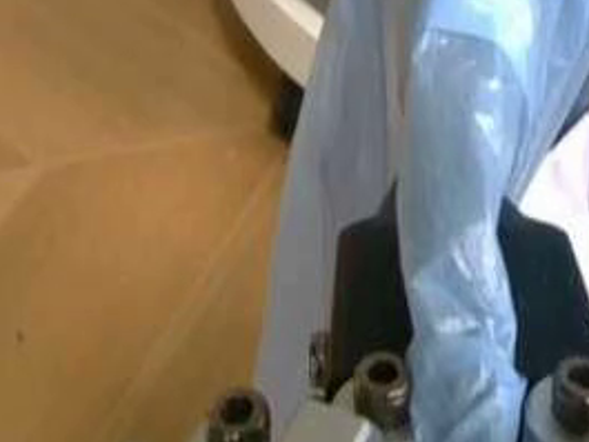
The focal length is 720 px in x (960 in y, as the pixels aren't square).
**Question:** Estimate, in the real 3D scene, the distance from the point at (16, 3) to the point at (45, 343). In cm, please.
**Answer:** Around 24.3cm.

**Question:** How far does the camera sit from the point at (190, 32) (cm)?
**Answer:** Around 62.3cm.

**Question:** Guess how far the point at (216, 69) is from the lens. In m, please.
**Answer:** Around 0.607m.

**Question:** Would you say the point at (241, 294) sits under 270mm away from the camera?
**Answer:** No.

